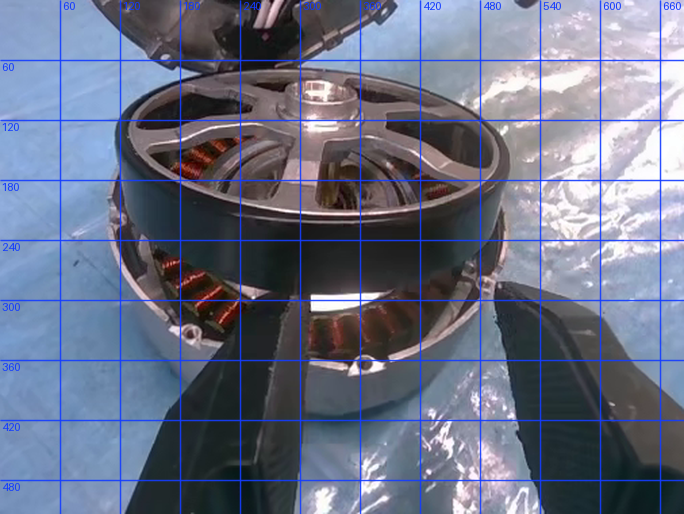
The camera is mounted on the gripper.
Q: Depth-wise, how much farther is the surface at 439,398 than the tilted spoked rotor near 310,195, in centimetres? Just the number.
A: 3.4
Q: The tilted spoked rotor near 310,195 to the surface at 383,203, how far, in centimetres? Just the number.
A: 2.5
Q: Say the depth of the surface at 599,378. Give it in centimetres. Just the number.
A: 6.9
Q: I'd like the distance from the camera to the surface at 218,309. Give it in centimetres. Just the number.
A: 11.8
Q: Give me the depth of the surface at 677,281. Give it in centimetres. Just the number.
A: 16.7
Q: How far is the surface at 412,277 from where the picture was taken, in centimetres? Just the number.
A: 9.8
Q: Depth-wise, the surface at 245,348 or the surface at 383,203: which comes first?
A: surface at 245,348
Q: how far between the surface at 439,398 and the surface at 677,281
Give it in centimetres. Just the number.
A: 9.4
